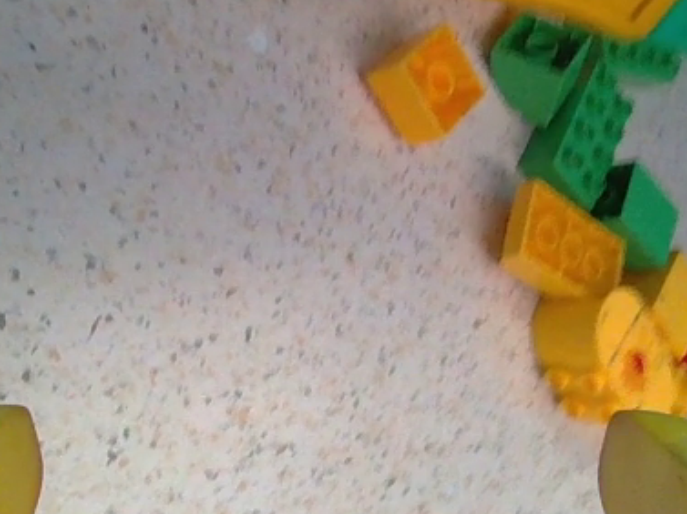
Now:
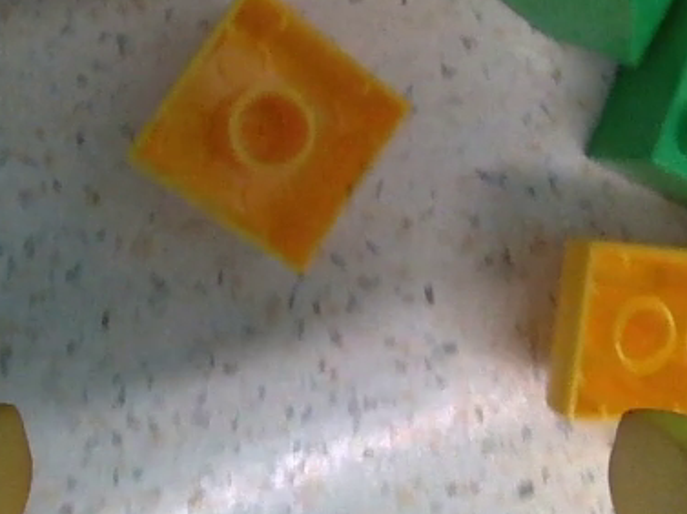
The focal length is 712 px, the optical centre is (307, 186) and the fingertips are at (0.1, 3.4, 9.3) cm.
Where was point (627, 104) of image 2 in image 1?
[535, 148]
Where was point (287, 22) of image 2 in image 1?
[453, 44]
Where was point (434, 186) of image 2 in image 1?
[461, 152]
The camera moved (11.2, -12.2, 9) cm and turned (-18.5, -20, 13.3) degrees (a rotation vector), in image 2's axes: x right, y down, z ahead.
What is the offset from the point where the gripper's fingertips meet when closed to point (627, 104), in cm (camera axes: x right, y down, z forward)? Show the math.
In image 1: (535, 148)
Lens distortion: small
With the camera's turn undone = (535, 148) rotated by (18.5, 20, -13.3) degrees = (847, -237)
Disparity in y = -237 - 104 = -341 px
Pixels from centre = -237 - 186 = -423 px
Depth = (focal length · move down - pixels from centre · move ahead) / disparity = (712 · (-12.2) - (-423) · 9) / (-341) = (-8686.4 - (-3807)) / (-341) = -4879.4 / (-341) = 14.3 cm
Right of the camera = (x - centre x) · depth / focal length = (627 - 307) · 14.3 / 712 = 6.4 cm
Down from the camera = (y - centre y) · depth / focal length = (104 - 186) · 14.3 / 712 = -1.6 cm
Offset = (right, down, depth) - fingertips = (6.4, -1.6, 14.3) - (0.1, 3.4, 9.3) = (6.3, -5.0, 5.0) cm
If I closed now, would that point be between the fingertips? no
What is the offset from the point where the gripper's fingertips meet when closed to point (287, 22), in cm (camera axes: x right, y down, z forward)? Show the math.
In image 1: (453, 44)
Lens distortion: small
With the camera's turn undone = (453, 44) rotated by (18.5, 20, -13.3) degrees = (709, -344)
Disparity in x = 709 - 287 = 422 px
Pixels from centre = 709 - 307 = 402 px
Depth = (focal length · move right - pixels from centre · move ahead) / disparity = (712 · 11.2 - 402 · 9) / 422 = (7974.4 - 3618) / 422 = 4356.4 / 422 = 10.3 cm
Right of the camera = (x - centre x) · depth / focal length = (287 - 307) · 10.3 / 712 = -0.3 cm
Down from the camera = (y - centre y) · depth / focal length = (22 - 186) · 10.3 / 712 = -2.4 cm
Offset = (right, down, depth) - fingertips = (-0.3, -2.4, 10.3) - (0.1, 3.4, 9.3) = (-0.4, -5.8, 1.0) cm
If I closed now, would that point be between the fingertips? no
